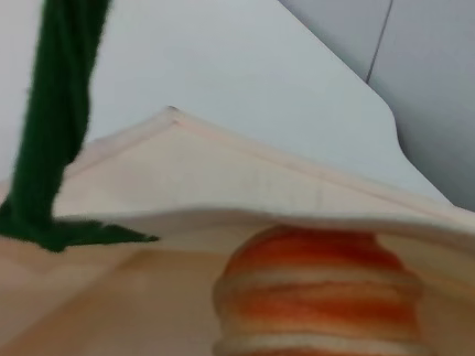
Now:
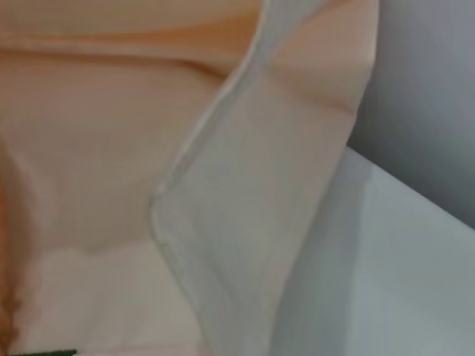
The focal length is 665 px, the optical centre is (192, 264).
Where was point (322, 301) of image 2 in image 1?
out of view
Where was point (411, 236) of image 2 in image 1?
out of view
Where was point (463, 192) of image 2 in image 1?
out of view
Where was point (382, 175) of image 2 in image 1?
out of view
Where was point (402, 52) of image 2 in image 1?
out of view
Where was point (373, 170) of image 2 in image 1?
out of view
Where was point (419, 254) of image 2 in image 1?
out of view
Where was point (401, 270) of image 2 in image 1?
out of view
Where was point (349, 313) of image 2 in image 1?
out of view
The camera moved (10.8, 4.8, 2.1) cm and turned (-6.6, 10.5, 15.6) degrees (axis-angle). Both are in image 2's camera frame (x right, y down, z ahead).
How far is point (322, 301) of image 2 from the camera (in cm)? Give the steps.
In image 1: out of view, so can't triangulate
Estimated depth ≈ 30.2 cm
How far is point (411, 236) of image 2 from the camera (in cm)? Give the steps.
In image 1: out of view, so can't triangulate
Estimated depth ≈ 32.3 cm
